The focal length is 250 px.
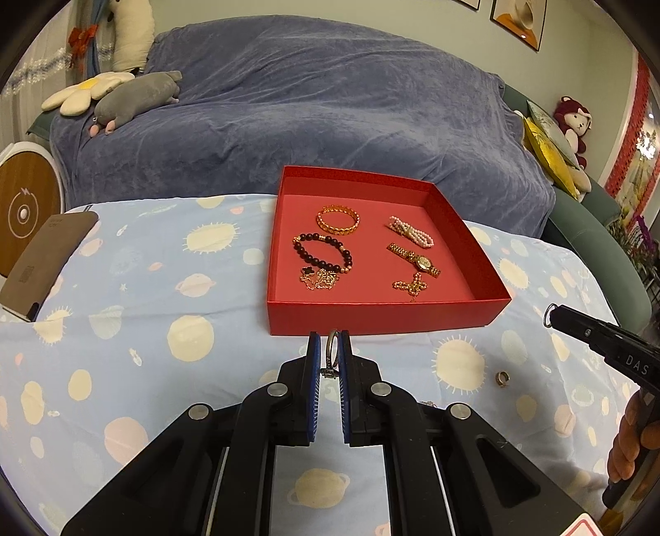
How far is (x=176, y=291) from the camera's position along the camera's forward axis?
0.730ft

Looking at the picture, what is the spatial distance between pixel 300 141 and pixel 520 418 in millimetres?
789

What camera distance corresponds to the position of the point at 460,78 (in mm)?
955

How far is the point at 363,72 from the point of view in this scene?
85.6 centimetres

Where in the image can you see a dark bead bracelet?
[323, 254]

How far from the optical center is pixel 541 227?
0.889 metres

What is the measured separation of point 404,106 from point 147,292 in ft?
3.845

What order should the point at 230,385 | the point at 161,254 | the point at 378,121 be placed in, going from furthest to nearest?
the point at 378,121 → the point at 161,254 → the point at 230,385

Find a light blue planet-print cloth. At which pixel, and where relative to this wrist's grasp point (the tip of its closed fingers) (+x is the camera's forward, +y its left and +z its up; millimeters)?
(165,330), offset (63, 151, -13)

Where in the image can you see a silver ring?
[331,351]

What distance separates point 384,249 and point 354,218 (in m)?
0.066

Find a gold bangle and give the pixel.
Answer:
[338,220]

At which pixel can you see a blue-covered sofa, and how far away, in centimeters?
(309, 102), 84.7 centimeters

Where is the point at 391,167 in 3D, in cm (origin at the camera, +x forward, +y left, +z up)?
(73.5, -18.7, 34.4)

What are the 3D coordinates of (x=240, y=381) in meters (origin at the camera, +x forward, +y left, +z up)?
(0.181, 0.072, -0.082)

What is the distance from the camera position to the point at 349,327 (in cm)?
21.3

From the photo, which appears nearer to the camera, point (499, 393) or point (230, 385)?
point (230, 385)

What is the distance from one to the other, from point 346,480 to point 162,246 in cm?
30.6

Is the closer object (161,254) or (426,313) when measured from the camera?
(426,313)

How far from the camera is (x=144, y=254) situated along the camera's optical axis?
24.5 cm

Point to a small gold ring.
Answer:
[502, 378]

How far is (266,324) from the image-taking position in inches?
8.65

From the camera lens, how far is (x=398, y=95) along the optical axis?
905 mm
